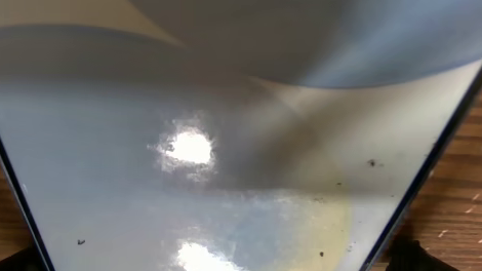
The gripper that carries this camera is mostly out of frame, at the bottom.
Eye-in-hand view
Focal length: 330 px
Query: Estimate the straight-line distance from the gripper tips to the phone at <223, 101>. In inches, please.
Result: Approximately 2.2 inches.
